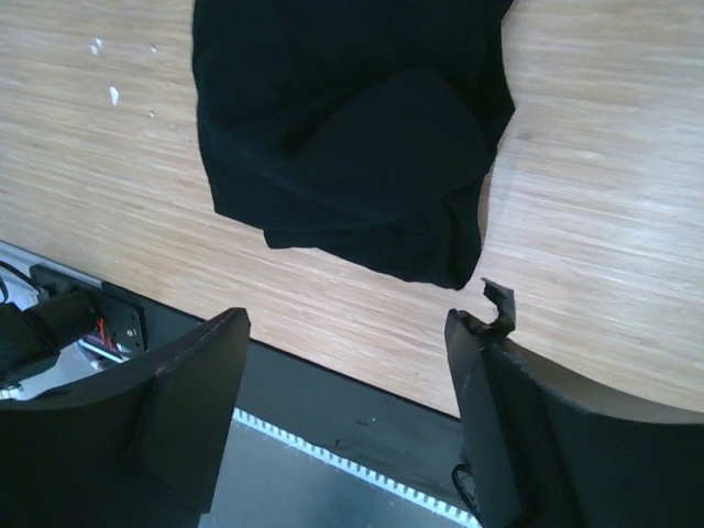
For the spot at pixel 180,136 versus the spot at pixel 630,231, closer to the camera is the spot at pixel 630,231.
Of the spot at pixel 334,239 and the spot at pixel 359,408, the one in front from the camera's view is the spot at pixel 334,239.
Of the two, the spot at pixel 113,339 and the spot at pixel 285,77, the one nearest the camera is the spot at pixel 285,77.
